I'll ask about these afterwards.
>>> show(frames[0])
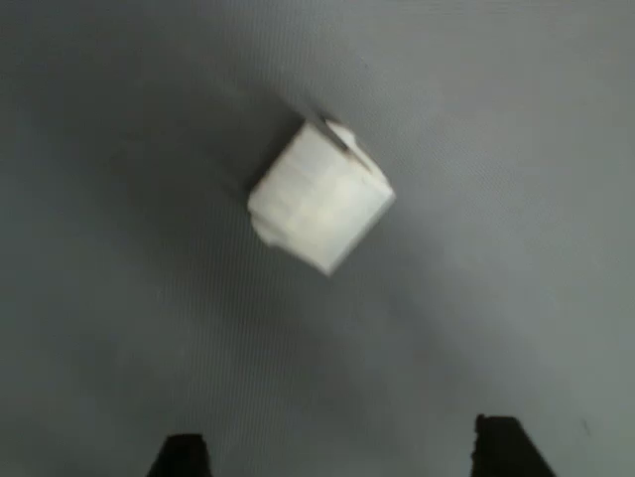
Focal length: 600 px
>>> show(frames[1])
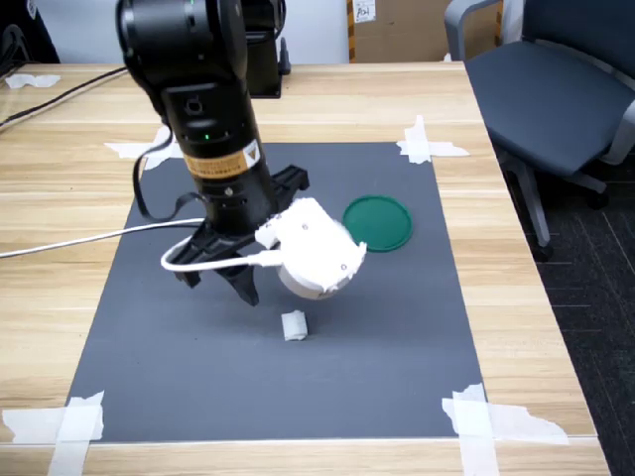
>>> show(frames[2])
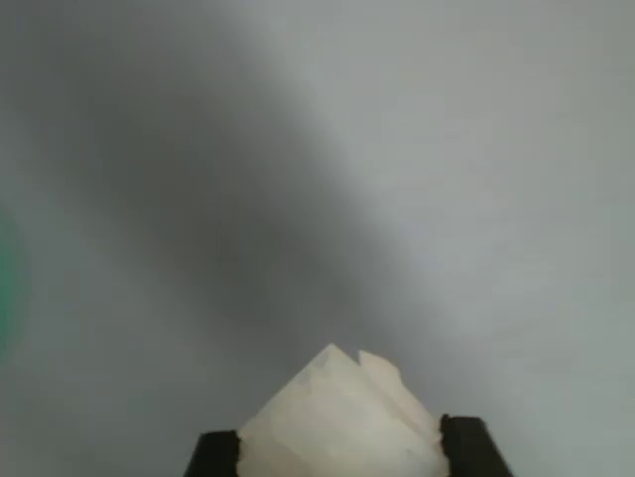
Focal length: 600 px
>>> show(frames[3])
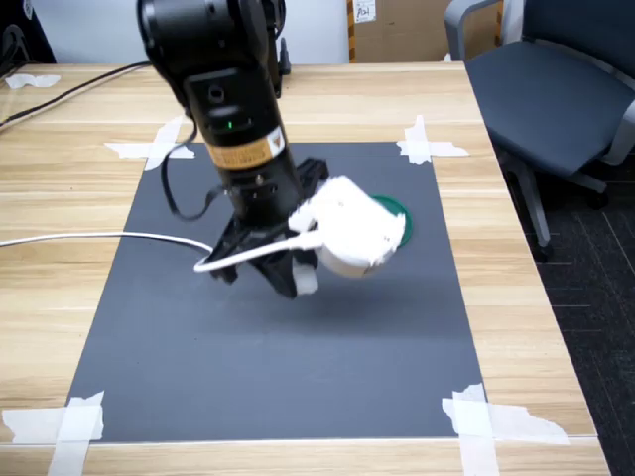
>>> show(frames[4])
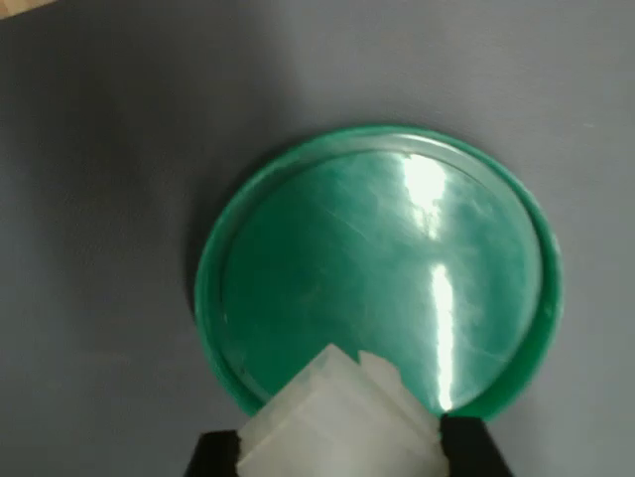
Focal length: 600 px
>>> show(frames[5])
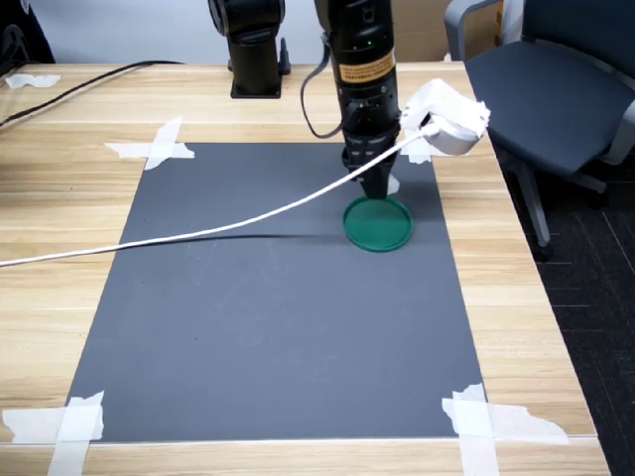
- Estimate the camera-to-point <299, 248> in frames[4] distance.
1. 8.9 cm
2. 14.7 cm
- 2
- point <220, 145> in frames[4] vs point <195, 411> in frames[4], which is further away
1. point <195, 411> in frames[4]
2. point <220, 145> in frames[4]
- 1
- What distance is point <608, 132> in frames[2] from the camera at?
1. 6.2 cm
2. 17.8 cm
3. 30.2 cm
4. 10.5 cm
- 2
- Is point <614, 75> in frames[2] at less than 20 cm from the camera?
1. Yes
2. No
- 1
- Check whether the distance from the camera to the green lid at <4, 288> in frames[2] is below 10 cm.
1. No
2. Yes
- 1
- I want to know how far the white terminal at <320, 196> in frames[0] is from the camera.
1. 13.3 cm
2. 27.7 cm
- 1
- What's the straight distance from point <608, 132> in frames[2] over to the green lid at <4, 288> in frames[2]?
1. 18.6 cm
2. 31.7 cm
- 1
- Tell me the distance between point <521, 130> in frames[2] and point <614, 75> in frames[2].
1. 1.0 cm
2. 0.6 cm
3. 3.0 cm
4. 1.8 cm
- 3
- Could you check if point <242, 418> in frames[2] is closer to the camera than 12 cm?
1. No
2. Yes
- 1
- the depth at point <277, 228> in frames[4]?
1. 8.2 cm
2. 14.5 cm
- 2
